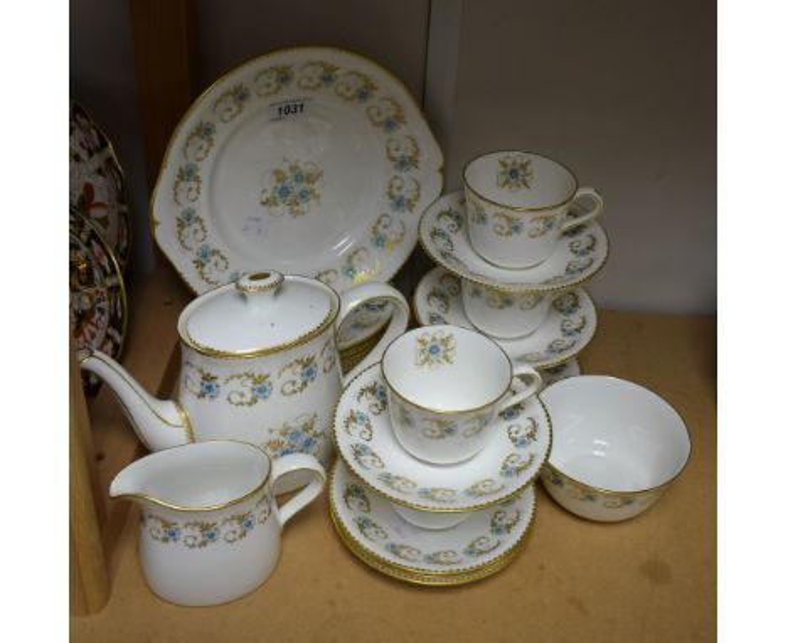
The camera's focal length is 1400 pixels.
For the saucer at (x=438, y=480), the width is 138 mm.
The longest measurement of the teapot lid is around 108 mm.
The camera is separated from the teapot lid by 944 mm.
